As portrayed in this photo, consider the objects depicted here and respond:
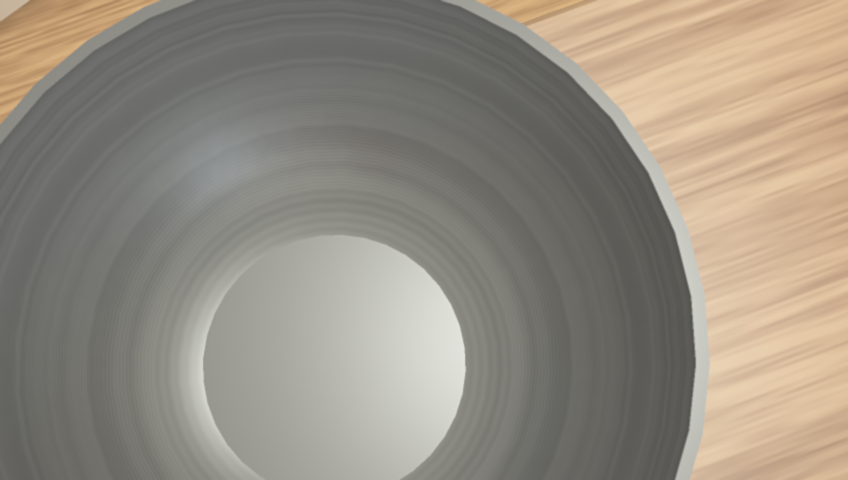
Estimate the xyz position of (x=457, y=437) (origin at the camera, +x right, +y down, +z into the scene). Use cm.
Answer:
(0.9, 5.3, 33.7)

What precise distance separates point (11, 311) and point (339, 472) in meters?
0.094

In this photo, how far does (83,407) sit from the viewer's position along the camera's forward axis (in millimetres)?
323

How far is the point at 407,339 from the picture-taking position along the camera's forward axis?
1.124 feet

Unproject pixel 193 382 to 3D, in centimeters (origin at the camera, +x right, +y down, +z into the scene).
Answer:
(-6.2, 3.8, 34.1)

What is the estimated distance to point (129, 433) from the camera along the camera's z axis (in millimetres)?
330

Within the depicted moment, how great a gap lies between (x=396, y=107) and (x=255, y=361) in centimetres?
7.8

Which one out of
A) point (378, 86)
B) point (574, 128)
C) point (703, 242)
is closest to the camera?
point (574, 128)

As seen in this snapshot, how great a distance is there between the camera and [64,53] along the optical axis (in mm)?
1270

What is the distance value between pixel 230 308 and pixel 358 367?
38 millimetres

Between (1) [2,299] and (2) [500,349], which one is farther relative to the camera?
(2) [500,349]

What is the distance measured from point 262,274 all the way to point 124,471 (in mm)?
63

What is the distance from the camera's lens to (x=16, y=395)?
30.8 cm

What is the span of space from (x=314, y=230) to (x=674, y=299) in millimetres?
106

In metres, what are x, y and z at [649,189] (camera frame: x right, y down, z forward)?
(0.051, -0.012, 0.288)

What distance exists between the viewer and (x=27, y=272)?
1.025ft

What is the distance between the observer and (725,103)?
35.7cm

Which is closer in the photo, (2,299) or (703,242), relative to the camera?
(2,299)

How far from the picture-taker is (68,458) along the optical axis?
0.316 metres

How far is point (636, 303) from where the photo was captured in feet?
1.007

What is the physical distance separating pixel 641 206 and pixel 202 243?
122 mm

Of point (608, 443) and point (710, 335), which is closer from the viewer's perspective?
point (608, 443)

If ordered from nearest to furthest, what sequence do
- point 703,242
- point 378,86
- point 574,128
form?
1. point 574,128
2. point 378,86
3. point 703,242
